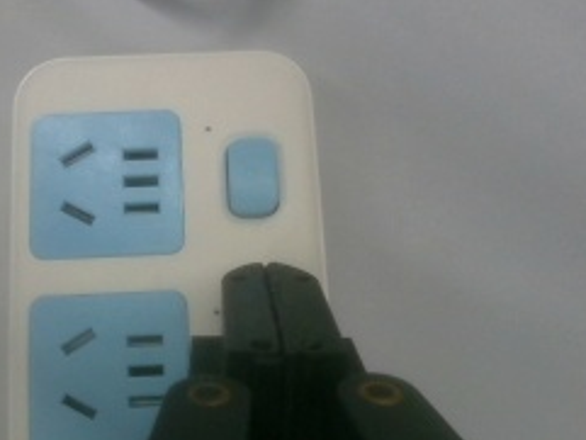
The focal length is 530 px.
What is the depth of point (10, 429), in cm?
11.1
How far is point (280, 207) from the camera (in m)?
0.119
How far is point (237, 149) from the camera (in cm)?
12.0
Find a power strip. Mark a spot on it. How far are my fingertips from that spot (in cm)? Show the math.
Where the fingertips would meet: pixel (259, 303), depth ≈ 11.2 cm
Power strip: pixel (166, 237), depth ≈ 11.7 cm
Ahead = object depth − fingertip depth = 11.7 − 11.2 = 0.5 cm
Right of the fingertips ≈ -2.0 cm
Down from the fingertips ≈ -1.4 cm
Straight-line distance = √(ahead² + right² + down²) = √(0.5² + (-2.0)² + (-1.4)²) = 2.5 cm
